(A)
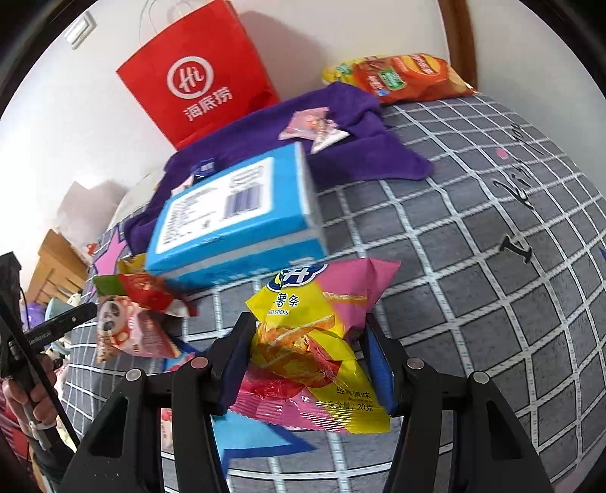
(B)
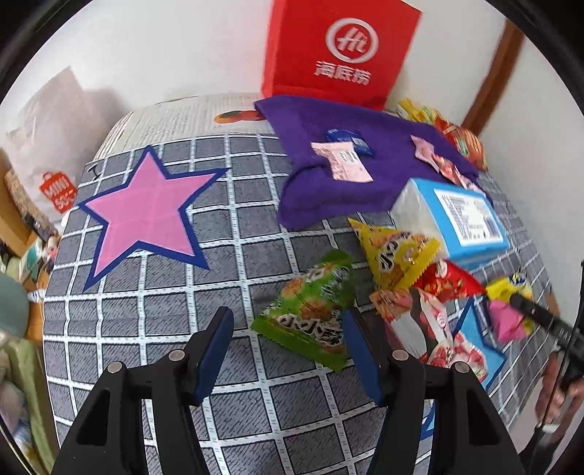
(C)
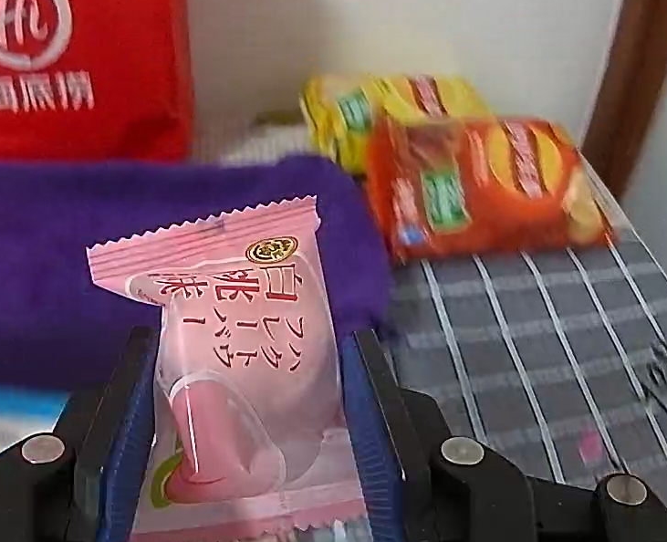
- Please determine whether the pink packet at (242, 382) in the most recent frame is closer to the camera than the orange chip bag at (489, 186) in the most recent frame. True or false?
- True
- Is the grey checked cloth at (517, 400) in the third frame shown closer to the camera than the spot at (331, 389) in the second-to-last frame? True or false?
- False
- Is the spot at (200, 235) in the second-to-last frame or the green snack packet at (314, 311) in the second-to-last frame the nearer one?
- The green snack packet at (314, 311) in the second-to-last frame
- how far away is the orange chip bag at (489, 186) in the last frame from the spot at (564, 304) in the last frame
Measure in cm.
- About 10.1 cm
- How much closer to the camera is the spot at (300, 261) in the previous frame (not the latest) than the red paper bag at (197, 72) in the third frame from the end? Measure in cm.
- 7.6 cm
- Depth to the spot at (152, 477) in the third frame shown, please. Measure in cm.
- About 9.5 cm
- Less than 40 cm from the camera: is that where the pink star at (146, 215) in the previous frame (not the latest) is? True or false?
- True
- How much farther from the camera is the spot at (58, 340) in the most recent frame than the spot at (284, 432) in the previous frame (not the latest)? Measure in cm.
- 19.7 cm
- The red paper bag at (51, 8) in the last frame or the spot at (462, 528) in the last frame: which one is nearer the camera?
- The spot at (462, 528) in the last frame
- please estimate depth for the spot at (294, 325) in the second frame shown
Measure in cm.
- About 13.9 cm
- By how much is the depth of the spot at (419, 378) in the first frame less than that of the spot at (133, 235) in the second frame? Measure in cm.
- 10.8 cm
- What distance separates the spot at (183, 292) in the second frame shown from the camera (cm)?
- About 15.7 cm
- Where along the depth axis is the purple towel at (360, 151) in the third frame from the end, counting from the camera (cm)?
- About 19.4 cm
